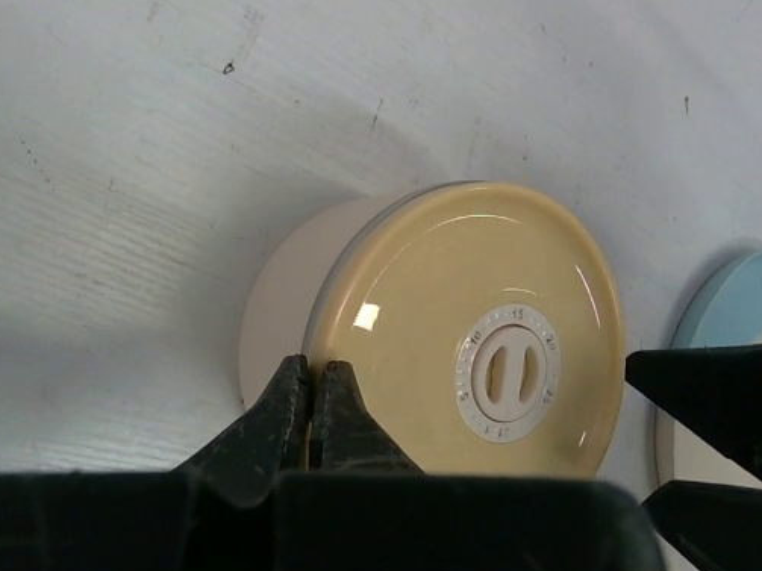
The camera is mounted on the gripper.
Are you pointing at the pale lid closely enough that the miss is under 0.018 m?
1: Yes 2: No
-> 2
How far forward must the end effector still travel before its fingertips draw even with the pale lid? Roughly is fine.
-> 0.02 m.
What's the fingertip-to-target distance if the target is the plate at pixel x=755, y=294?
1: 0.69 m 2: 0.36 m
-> 2
